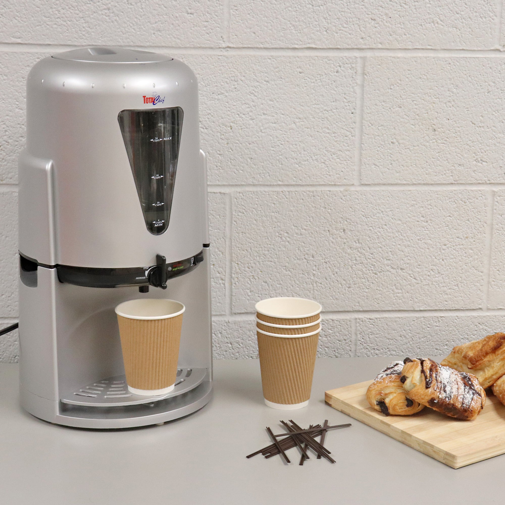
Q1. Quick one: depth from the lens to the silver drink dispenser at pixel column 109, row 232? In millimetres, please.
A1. 1073 mm

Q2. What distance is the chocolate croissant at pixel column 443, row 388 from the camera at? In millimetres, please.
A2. 1126 mm

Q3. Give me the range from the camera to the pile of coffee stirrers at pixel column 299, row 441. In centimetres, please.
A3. 111.8 cm

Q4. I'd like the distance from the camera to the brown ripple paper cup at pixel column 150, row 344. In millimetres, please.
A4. 1116 mm

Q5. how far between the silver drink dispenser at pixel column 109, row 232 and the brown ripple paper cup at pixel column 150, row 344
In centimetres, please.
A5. 14.2 cm

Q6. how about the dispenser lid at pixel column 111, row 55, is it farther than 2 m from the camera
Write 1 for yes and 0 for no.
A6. 0

